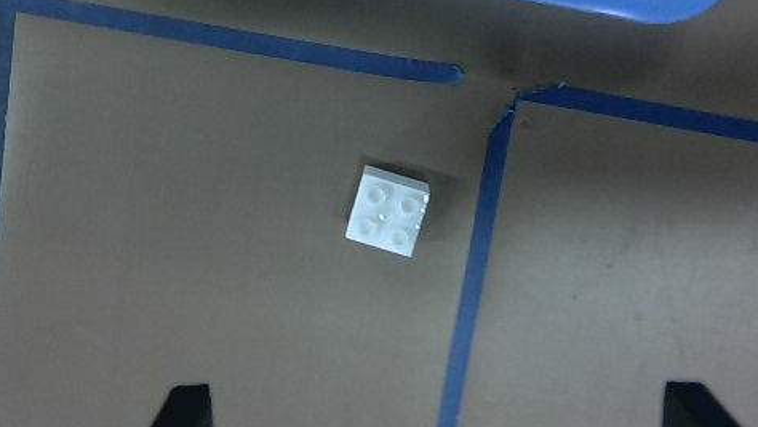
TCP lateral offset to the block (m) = 0.010 left
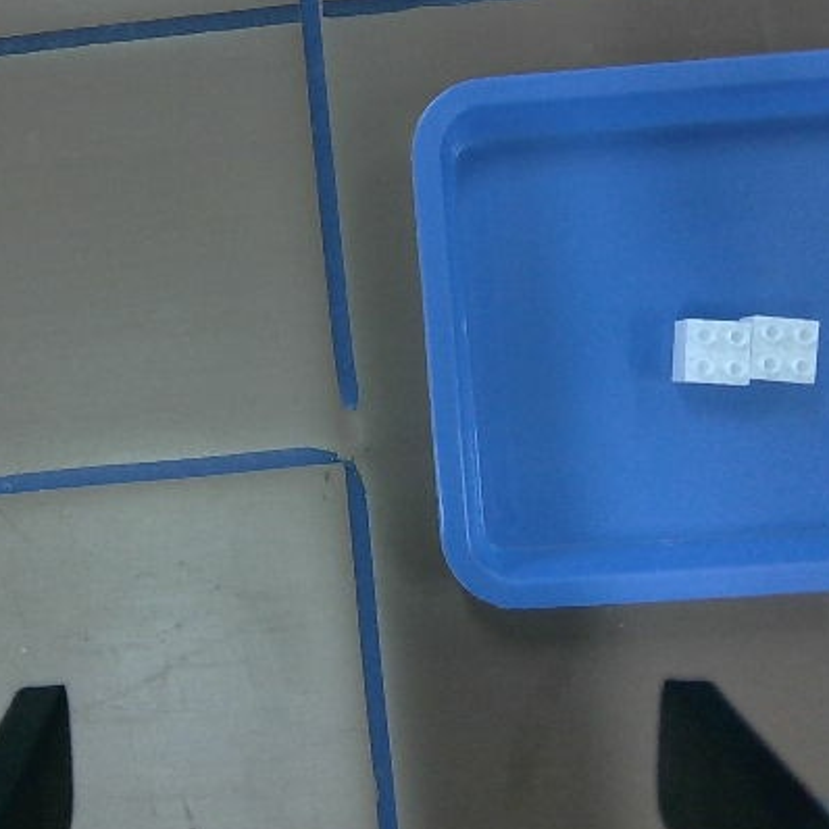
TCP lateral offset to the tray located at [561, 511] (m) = 0.127 right
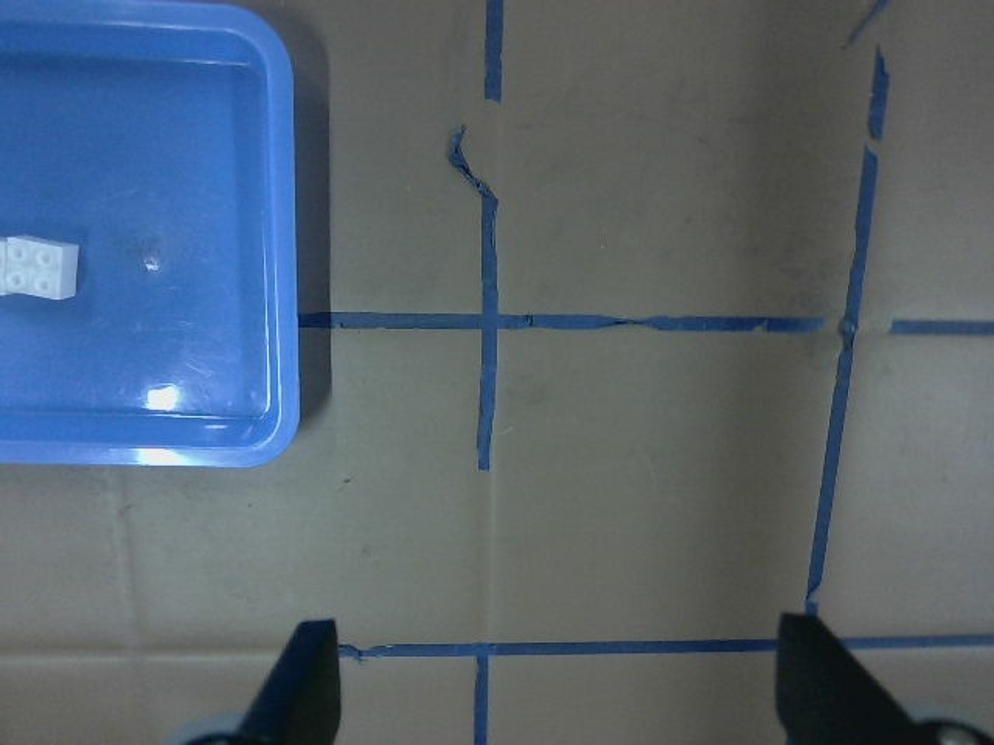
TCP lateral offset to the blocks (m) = 0.285 left
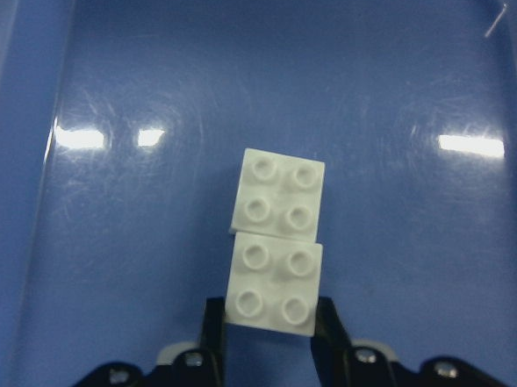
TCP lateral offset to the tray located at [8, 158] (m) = 0.098 left
